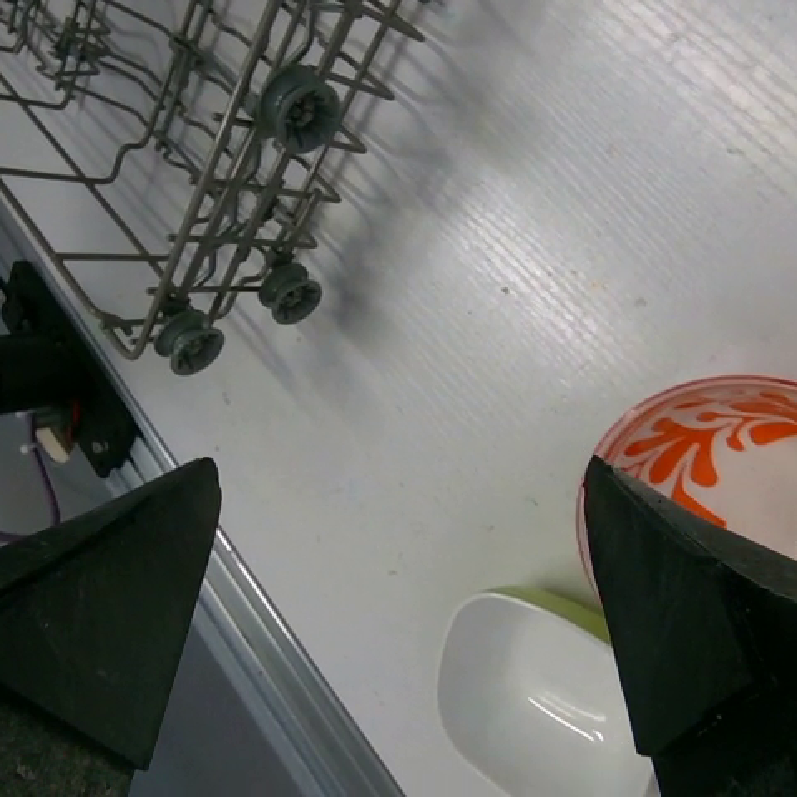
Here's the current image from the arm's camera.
How should the gripper move sideways to get away from the rack near (239, 92): to the left or to the right? -> Right.
So in this frame, is the small wheel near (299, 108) off to the left or the right of the gripper? -> Left.
In terms of horizontal position, does the red-orange patterned bowl near (779, 460) sit left of the gripper? Reply YES or NO. -> NO.
Should the red-orange patterned bowl near (779, 460) go down or up in the frame in order to reach the rack near (239, 92)? -> Up.
To drag the red-orange patterned bowl near (779, 460) across to the small wheel, does it go up or down in the image? -> Up.
